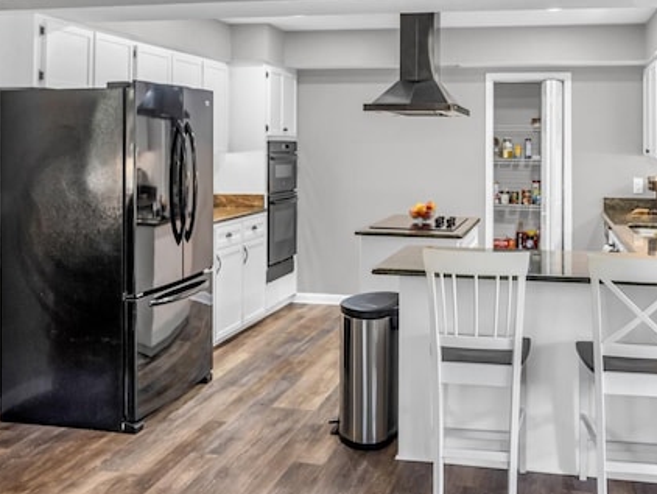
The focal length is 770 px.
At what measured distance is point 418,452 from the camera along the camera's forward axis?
354cm

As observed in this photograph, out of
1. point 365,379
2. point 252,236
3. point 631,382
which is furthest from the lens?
point 252,236

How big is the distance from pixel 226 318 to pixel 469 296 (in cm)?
272

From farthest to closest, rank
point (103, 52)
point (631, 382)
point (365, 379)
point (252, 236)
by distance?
point (252, 236) → point (103, 52) → point (365, 379) → point (631, 382)

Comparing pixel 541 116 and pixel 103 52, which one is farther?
pixel 541 116

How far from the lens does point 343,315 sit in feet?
12.6

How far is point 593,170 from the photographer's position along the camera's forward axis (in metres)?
6.67

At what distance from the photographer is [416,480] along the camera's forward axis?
3336 millimetres

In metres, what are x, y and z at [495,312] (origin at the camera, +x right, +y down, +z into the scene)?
(0.69, 0.27, 3.12)

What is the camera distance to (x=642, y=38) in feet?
20.3

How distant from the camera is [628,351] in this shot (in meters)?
2.82

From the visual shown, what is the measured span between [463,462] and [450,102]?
9.43ft

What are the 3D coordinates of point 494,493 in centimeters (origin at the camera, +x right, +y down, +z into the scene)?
(71, 105, 321)

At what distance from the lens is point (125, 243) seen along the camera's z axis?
3.95 m

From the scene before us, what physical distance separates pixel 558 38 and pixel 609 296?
12.2ft

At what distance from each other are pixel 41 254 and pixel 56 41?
115 centimetres

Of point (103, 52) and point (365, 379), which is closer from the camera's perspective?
point (365, 379)

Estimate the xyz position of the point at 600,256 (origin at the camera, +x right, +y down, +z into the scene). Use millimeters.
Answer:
(1026, 35, 2829)

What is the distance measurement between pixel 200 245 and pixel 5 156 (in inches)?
44.4

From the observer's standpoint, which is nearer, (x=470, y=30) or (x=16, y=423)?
(x=16, y=423)

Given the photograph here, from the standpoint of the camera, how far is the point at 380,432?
373 cm

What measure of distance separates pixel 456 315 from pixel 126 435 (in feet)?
6.17

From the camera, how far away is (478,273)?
2.94 metres
